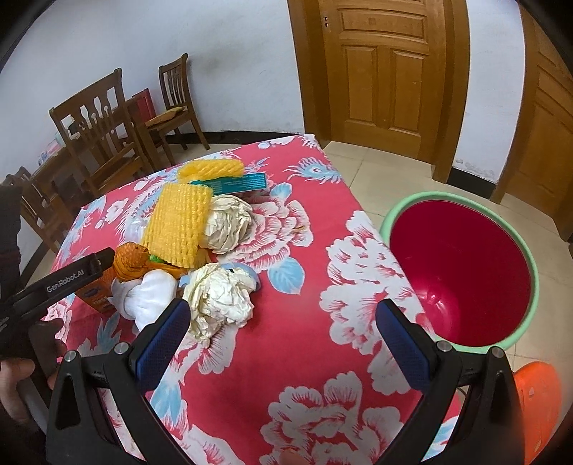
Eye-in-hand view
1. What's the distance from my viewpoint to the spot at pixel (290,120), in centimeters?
From the lens, the spot at pixel (290,120) is about 138.3cm away.
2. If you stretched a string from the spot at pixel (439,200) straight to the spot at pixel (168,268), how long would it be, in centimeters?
Between the spot at pixel (439,200) and the spot at pixel (168,268), the distance is 36.9cm.
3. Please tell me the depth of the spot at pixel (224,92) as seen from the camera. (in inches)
From the lens, the spot at pixel (224,92) is about 55.2in away.
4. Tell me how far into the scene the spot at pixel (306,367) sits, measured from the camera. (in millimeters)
The distance from the camera to the spot at pixel (306,367) is 140mm.
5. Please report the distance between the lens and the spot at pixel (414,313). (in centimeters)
From where the picture was taken, the spot at pixel (414,313) is about 15.2cm away.
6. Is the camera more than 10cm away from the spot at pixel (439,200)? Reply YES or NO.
YES
